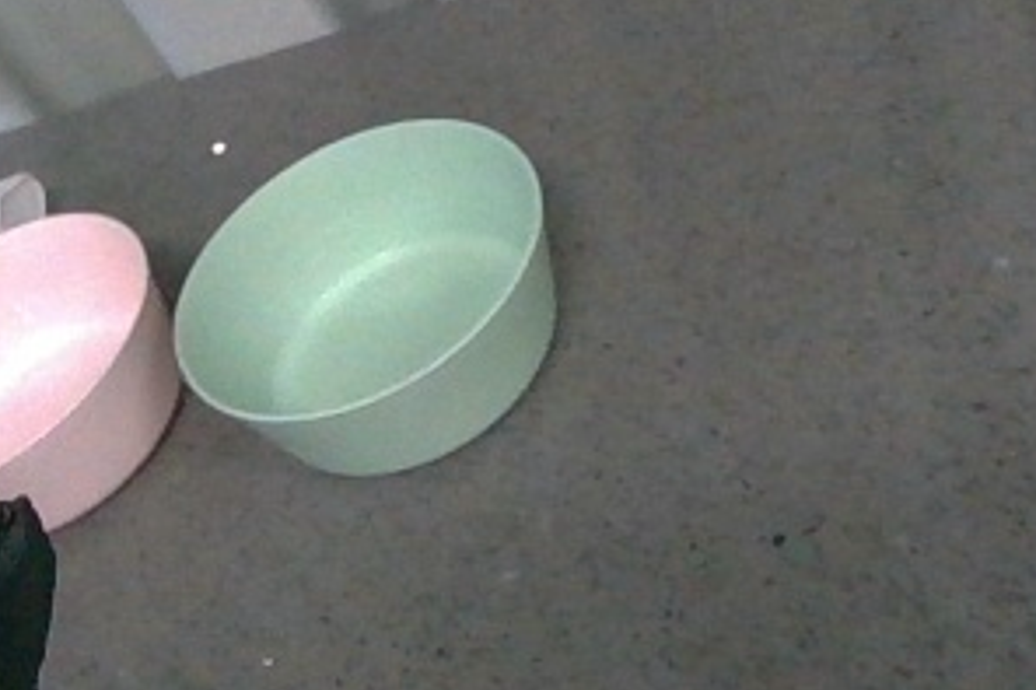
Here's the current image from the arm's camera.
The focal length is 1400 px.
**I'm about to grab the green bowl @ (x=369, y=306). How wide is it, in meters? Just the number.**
0.115

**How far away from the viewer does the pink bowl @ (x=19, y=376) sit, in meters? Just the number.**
0.495

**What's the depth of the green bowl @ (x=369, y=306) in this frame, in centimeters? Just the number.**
45.4

